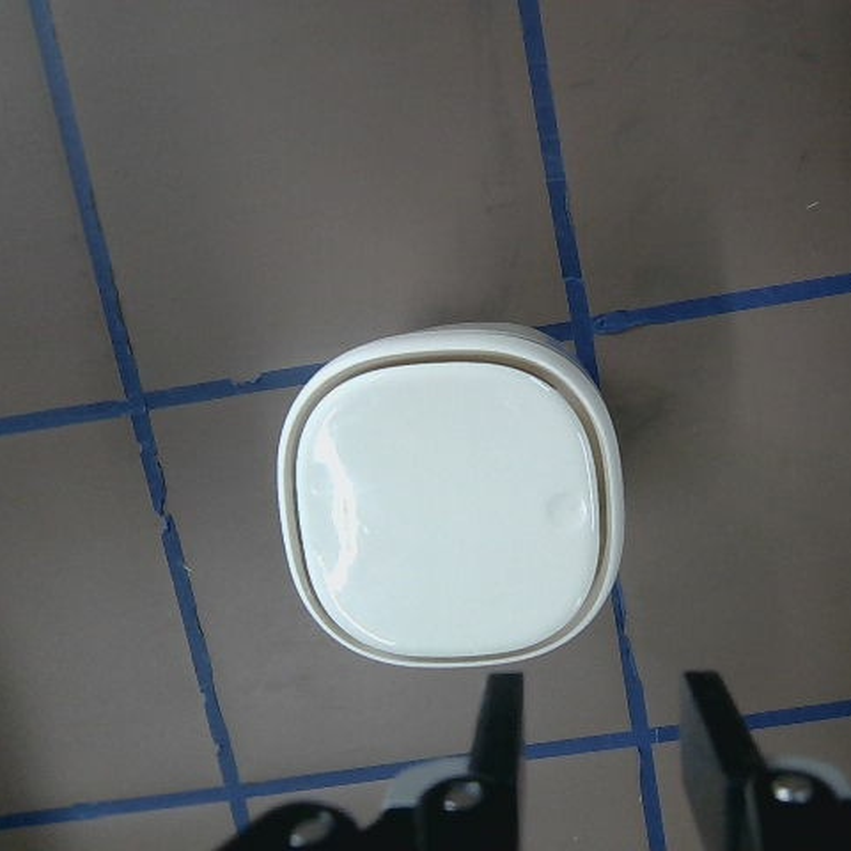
In this picture, how far from the camera is the flat lid?
A) 0.521 metres
B) 0.308 metres
B
Gripper-to-flat lid alignment offset, please.
A) right: 0.046 metres, up: 0.007 metres
B) left: 0.046 metres, up: 0.007 metres
B
